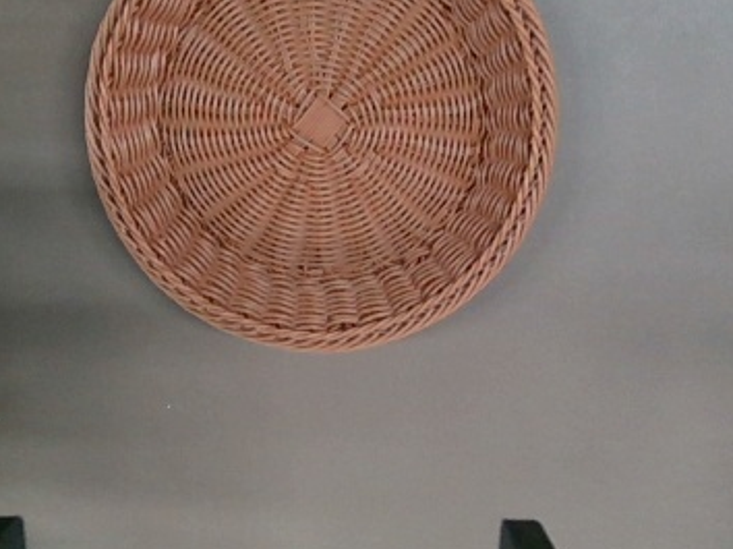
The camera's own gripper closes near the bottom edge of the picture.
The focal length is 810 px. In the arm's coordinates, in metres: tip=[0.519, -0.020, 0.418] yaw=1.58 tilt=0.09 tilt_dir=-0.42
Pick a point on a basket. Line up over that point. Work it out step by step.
Basket: at (324, 110)
Spot straight below the gripper: (328, 207)
Error right in the image ≈ -0.001 m
Error up in the image ≈ 0.065 m
Image right, in the arm's axes = (cos(yaw), sin(yaw)) = (cos(1.58), sin(1.58)) = (-0.009, 1.000)
Image up, in the arm's axes = (-sin(yaw), cos(yaw)) = (-1.000, -0.009)
Move = error right * image right + error up * image up = -0.001 * (-0.009, 1.000) + 0.065 * (-1.000, -0.009) = (-0.065, -0.002) m
Target = tip + move = (0.519, -0.020) + (-0.065, -0.002) = (0.454, -0.022) m
Distance to move = sqrt((-0.065)^2 + (-0.002)^2) = 0.065 m
Lined up before the move (within 0.02 m)? 0.065 >= 0.02, so no
